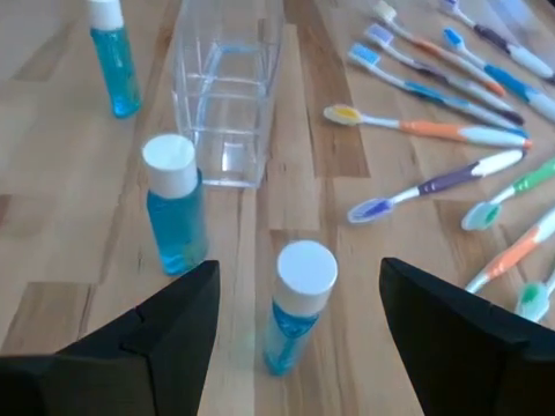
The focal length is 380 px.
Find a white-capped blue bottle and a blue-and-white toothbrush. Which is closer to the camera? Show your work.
White-capped blue bottle: at (126, 103), depth ~ 29.8 cm
Blue-and-white toothbrush: at (362, 56), depth ~ 37.1 cm
Compare the depths: 29.8 < 37.1
Closer: white-capped blue bottle
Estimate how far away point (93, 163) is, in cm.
27.3
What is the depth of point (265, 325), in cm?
21.2
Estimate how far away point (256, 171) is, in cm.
28.1
